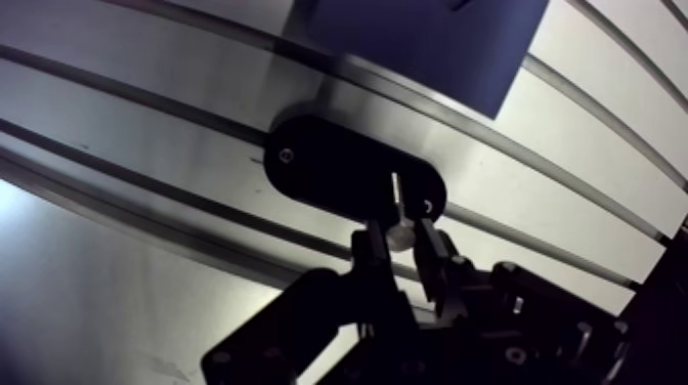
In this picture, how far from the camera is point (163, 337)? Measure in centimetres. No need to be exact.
25 cm
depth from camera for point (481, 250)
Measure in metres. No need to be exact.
0.24 m
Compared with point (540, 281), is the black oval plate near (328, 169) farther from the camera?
yes
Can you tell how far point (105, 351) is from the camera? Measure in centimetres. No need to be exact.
26 cm
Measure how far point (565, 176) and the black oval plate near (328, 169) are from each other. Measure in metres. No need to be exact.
0.16 m
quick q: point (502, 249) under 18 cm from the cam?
no
